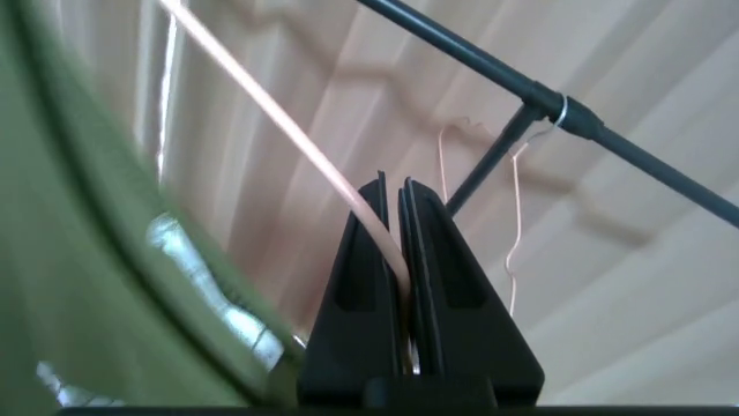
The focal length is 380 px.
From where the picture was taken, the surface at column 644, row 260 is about 28.4in away.
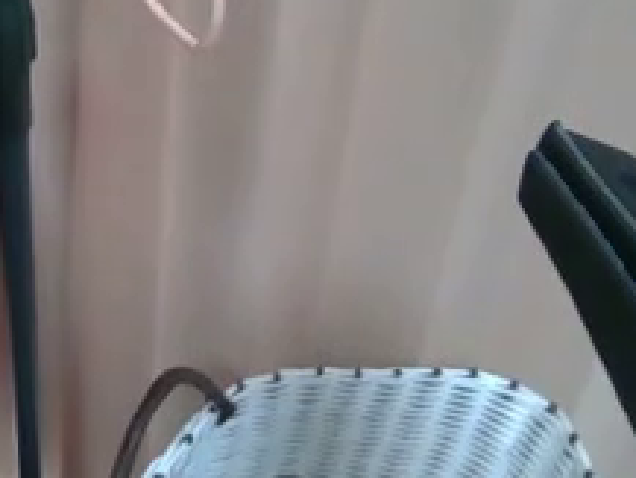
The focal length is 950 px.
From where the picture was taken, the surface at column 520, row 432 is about 33.3in away.
